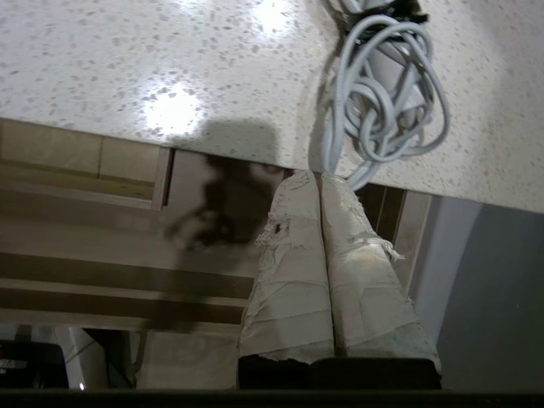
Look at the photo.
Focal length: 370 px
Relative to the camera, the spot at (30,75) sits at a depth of 0.211 meters.
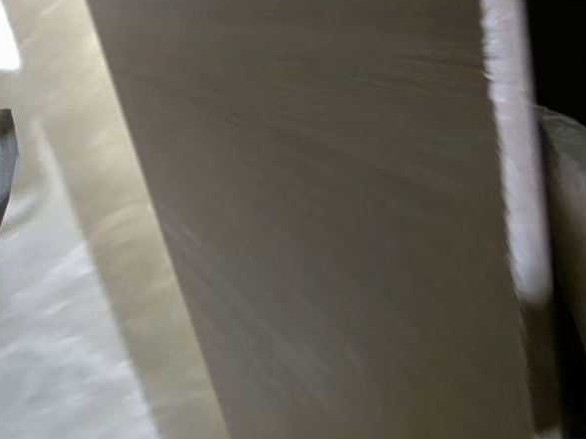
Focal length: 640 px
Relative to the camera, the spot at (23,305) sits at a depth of 0.472 meters.
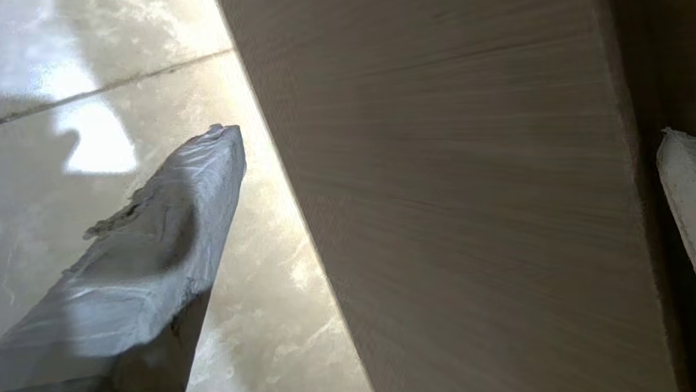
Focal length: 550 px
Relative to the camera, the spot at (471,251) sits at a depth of 0.176 meters.
